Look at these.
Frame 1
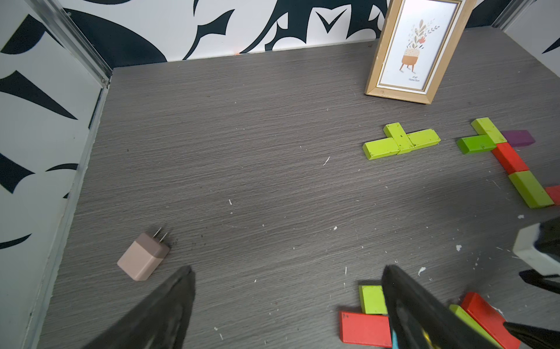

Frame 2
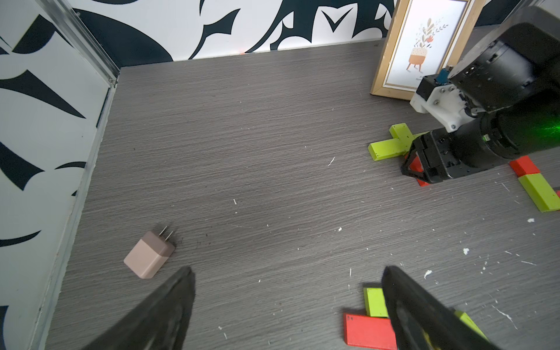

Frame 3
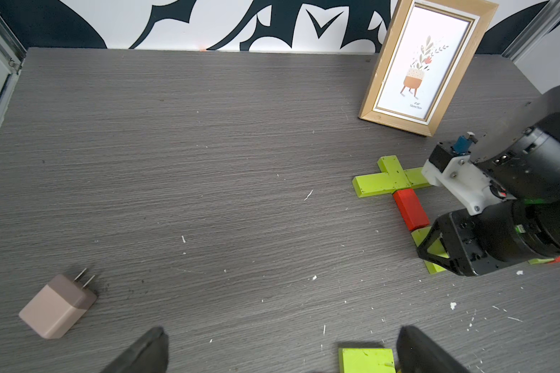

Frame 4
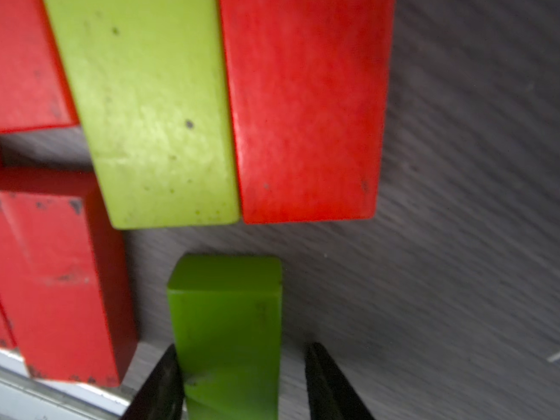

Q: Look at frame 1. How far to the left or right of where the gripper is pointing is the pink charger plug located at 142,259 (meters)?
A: left by 0.190
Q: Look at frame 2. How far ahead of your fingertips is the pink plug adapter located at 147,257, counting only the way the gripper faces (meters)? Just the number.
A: 0.126
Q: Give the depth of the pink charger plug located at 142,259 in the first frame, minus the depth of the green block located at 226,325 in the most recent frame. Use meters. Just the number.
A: 0.184
